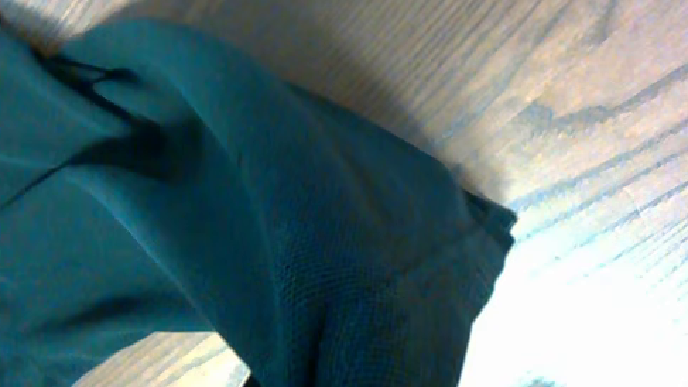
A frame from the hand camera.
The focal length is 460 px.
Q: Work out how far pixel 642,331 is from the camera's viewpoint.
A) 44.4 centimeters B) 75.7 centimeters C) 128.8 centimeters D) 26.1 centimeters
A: D)
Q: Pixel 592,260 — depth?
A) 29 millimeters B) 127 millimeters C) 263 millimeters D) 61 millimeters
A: C)
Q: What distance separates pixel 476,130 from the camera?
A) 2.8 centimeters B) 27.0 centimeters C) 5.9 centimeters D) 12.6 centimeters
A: B)
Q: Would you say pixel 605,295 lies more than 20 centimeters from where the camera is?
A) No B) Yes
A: B)
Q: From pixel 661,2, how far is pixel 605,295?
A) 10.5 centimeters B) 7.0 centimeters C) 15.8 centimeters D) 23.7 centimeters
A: C)
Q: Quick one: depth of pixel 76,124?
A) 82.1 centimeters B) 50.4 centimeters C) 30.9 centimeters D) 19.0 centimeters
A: C)
